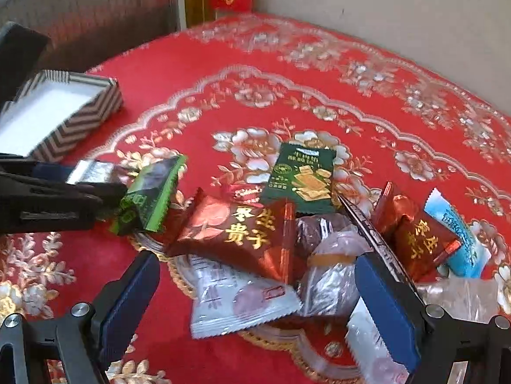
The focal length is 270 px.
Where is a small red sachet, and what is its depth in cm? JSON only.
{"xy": [250, 239], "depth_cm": 14.1}
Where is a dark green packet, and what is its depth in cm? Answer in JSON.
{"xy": [303, 171], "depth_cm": 21.0}
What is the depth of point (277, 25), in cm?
53.3
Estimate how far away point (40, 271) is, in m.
0.158
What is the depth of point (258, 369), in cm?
13.4
